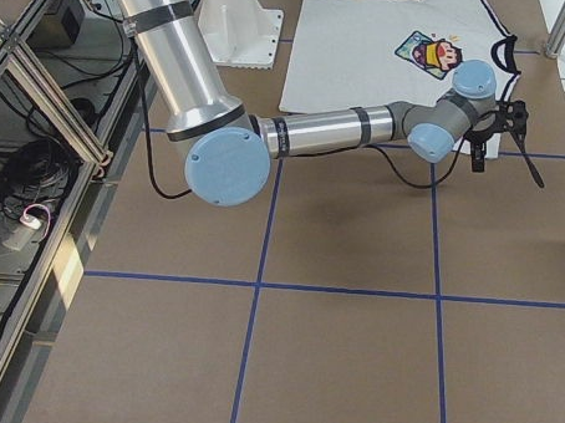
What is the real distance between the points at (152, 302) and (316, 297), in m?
0.358
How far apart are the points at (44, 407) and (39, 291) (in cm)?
105.0
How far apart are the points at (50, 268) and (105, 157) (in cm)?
56.3
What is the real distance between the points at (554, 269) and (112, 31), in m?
2.570
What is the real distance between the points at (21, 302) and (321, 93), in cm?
139.8
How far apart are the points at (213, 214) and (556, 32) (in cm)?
111.1
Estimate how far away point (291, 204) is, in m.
1.140
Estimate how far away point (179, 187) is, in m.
1.169
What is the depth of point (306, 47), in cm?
146.2
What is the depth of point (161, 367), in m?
0.925
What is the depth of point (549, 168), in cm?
120.2
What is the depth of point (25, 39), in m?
1.610
